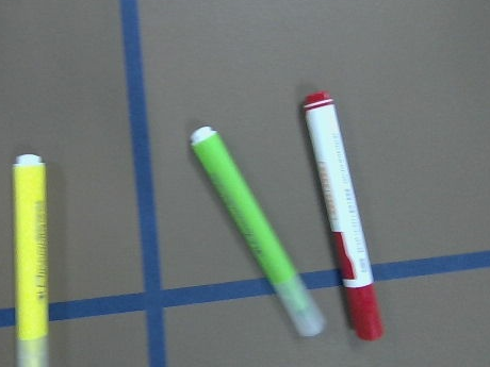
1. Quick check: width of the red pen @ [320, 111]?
Close to 1.6 centimetres.
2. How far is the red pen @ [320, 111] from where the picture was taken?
Somewhere near 27.8 centimetres.
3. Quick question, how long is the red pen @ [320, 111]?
I make the red pen @ [320, 111] about 14.4 centimetres.
